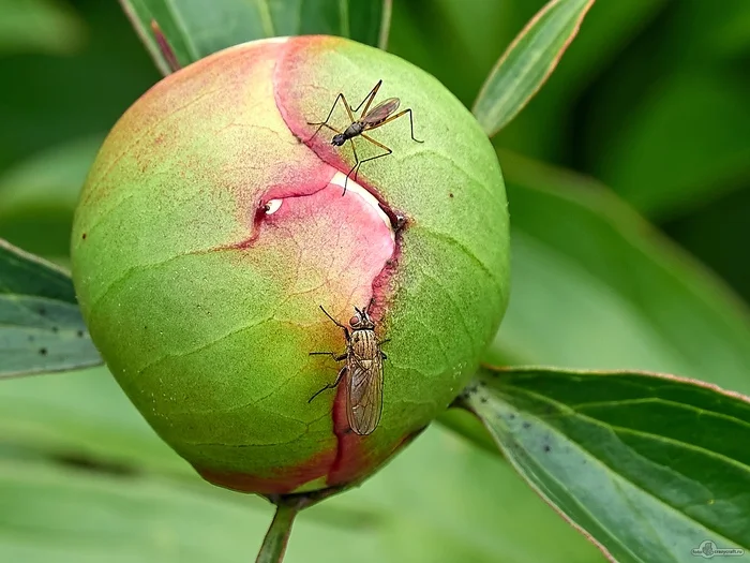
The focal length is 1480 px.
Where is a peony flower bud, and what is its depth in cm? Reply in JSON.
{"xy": [290, 249], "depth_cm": 9.7}
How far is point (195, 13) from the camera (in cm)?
12.9
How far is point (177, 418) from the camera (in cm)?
10.5
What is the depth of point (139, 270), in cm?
10.2
